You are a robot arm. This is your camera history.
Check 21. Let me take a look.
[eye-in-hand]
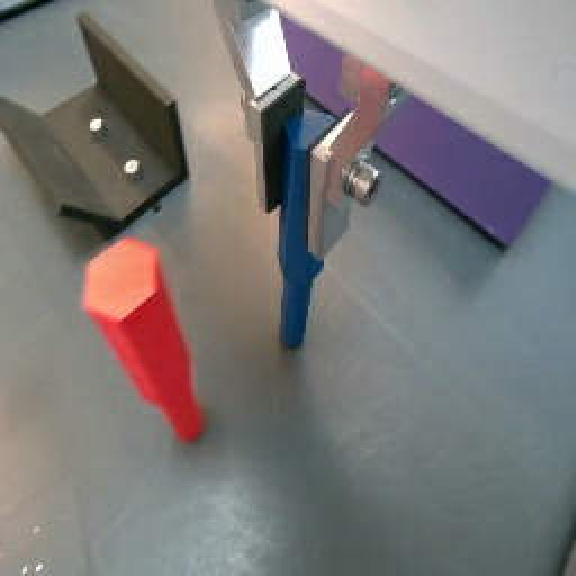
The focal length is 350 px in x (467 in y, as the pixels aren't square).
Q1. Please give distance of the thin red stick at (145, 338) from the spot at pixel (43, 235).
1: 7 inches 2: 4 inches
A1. 1

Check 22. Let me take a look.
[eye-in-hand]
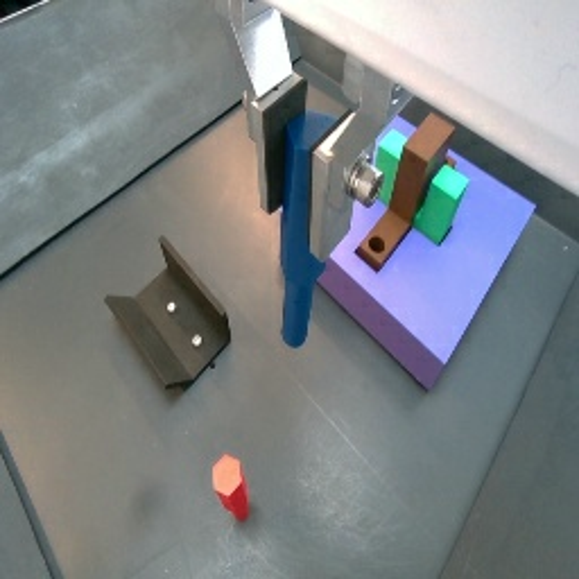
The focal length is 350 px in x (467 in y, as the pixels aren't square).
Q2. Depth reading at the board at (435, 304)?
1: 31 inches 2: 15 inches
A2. 2

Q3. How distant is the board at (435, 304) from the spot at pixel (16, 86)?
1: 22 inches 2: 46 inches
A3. 1

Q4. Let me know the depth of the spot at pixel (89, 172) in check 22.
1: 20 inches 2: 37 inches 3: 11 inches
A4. 1

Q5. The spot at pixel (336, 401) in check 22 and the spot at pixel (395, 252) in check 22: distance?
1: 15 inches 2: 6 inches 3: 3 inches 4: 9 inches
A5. 2

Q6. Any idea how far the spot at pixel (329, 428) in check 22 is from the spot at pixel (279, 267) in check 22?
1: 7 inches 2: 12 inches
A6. 1

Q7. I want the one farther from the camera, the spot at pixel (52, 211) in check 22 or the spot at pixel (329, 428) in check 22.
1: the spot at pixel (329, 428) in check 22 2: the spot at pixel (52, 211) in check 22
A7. 2

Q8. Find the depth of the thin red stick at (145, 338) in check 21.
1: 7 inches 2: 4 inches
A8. 2

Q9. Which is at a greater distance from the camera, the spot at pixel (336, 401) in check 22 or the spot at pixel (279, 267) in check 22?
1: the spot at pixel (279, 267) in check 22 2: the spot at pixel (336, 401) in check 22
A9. 1

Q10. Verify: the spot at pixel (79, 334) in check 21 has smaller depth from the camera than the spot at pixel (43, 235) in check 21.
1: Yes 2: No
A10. 1

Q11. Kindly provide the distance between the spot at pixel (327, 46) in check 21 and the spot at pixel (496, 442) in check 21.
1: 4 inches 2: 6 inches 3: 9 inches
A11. 3

